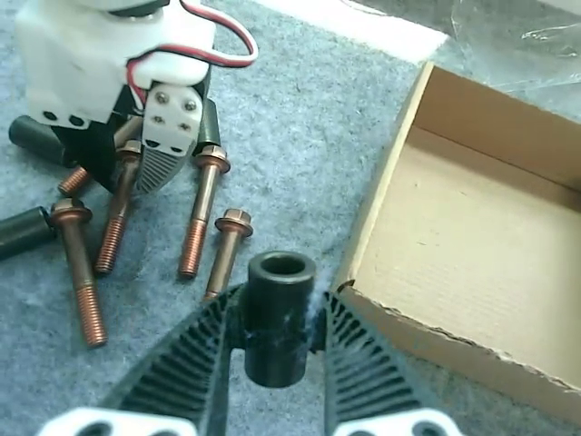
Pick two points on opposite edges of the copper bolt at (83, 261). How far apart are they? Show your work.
Real size ≈ 7.4 cm
Edges: (66, 199), (106, 342)
Size in pixels = √((106 − 66)² + (342 − 199)²) = 148 px
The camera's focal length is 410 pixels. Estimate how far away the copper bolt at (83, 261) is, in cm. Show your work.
Distance from the camera = focal length × real size / size in pixels = 410 × 7.4 / 148 = 20.5 cm
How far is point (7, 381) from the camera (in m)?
0.175
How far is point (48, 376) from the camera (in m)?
0.178
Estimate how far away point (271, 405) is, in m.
0.187
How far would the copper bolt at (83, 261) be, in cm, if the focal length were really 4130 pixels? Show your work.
Distance from the camera = focal length × real size / size in pixels = 4130 × 7.4 / 148 = 206.5 cm
